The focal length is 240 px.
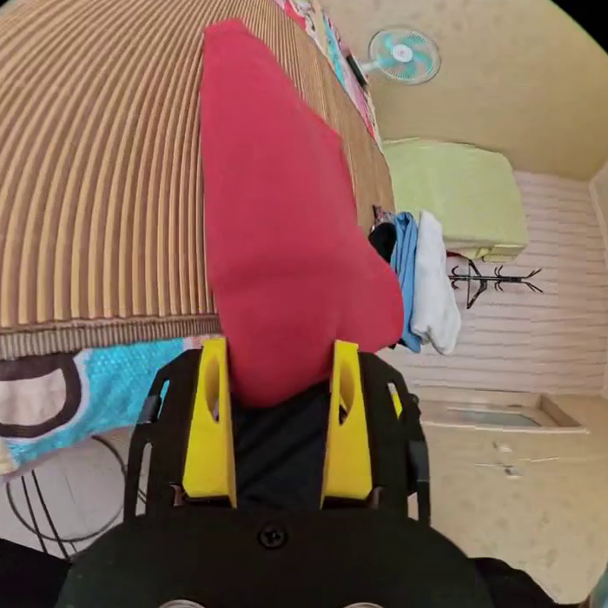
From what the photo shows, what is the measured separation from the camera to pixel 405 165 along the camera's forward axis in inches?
77.58

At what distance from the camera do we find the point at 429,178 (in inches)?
74.96

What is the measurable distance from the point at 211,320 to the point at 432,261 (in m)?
0.63

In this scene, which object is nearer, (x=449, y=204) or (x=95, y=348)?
(x=95, y=348)

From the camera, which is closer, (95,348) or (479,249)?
(95,348)

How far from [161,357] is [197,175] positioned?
0.556 ft

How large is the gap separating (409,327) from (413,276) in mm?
142

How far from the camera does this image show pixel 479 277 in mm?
2007

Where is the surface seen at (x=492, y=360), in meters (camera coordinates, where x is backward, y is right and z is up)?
(-2.155, 2.037, -0.520)

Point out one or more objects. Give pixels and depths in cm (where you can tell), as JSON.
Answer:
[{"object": "red long sleeve", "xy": [281, 214]}, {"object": "striped mat", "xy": [36, 181]}, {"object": "coat rack", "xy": [498, 279]}, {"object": "green cloth", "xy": [453, 193], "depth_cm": 184.6}, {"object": "teal fan", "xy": [403, 55]}]

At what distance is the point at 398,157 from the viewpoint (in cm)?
199.0

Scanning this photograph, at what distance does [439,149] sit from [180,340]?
259.2 centimetres

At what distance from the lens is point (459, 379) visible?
2.30 metres

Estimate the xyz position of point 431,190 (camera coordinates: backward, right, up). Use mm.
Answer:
(-1908, 1113, 1020)

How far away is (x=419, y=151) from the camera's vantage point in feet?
6.25

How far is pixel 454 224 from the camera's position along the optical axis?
6.131ft

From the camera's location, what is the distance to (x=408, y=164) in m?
1.96
